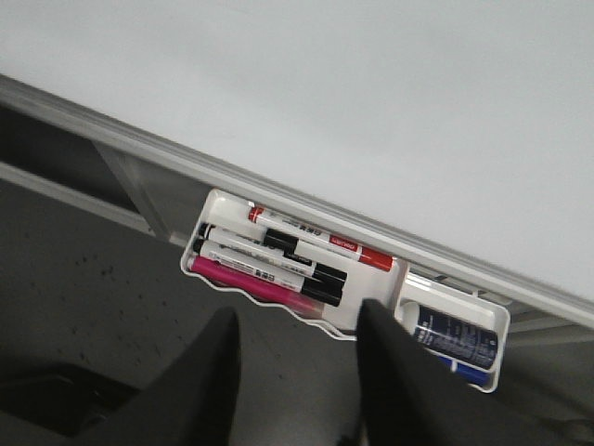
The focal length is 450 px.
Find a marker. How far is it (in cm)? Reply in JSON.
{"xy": [293, 229], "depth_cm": 43.3}
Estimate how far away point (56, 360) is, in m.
1.011
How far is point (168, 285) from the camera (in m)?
1.084
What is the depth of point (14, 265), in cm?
106.2
